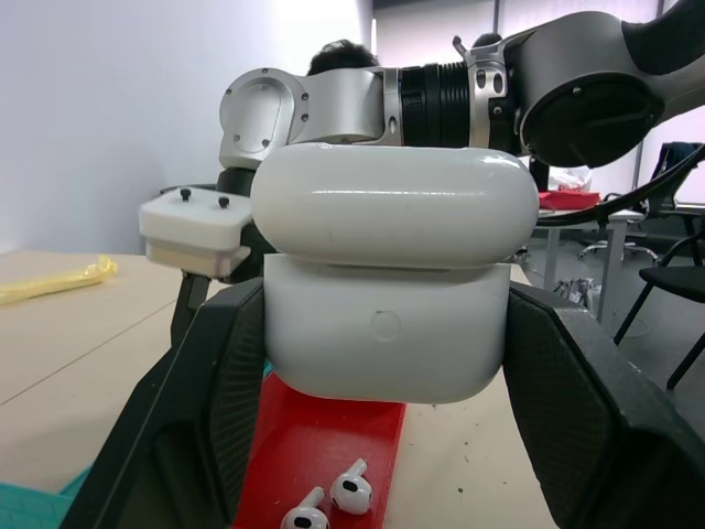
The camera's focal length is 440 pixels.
The scene depth at the spot at pixel (x=396, y=180) is 7.9 centimetres.
The vector from the spot at pixel (x=278, y=137) to the spot at pixel (x=253, y=391) has a length of 19.6 centimetres.
The distance from the camera to the spot at pixel (x=278, y=137) is 24.9 centimetres.
The spot at pixel (x=360, y=85) appears at a camera distance of 24.6 centimetres.
